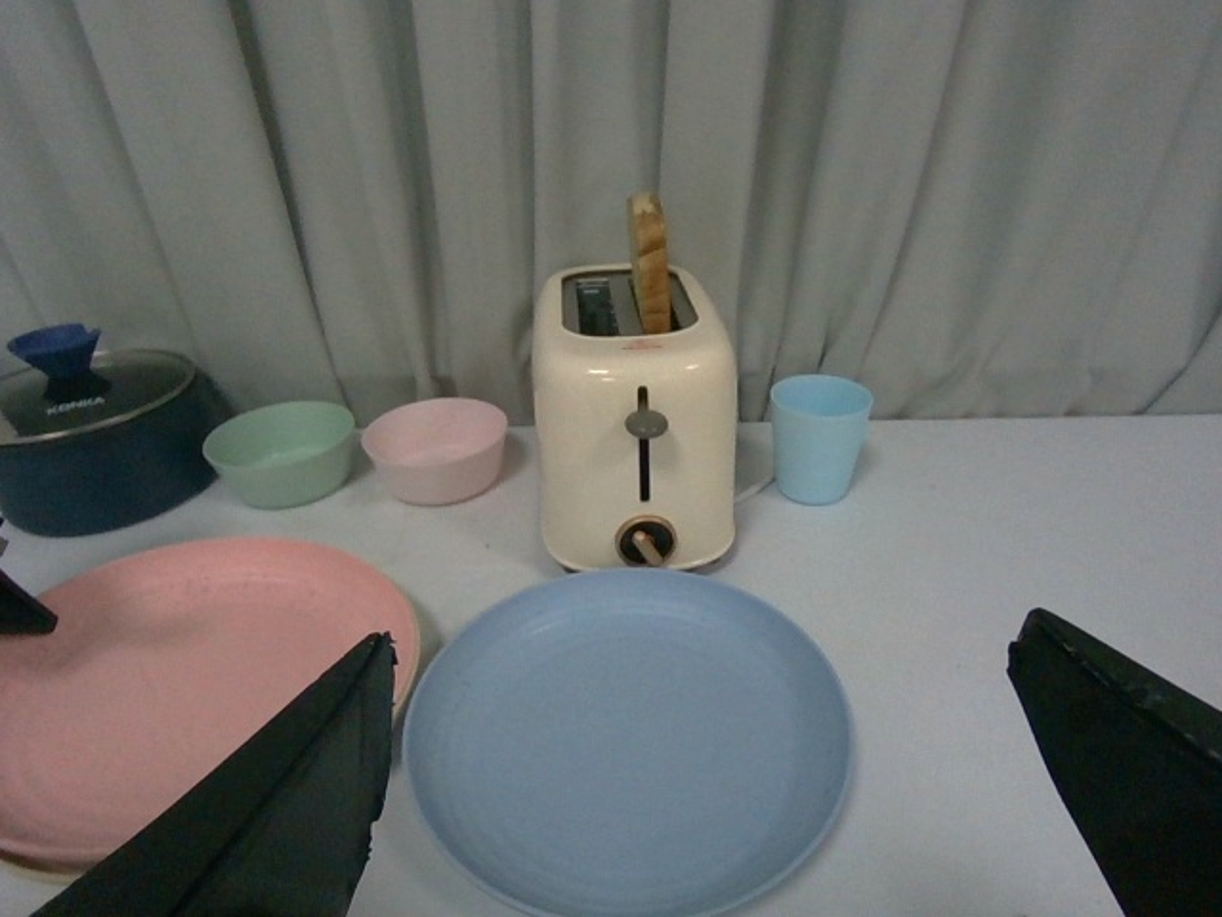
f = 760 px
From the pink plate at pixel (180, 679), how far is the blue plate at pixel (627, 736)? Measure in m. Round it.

~0.27 metres

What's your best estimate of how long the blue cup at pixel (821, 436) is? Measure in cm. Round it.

~11 centimetres

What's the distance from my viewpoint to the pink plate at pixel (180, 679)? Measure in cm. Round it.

~45 centimetres

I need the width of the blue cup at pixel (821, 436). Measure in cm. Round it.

~7 centimetres

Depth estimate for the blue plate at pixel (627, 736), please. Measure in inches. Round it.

~16 inches

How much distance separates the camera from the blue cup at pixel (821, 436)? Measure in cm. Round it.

~56 centimetres

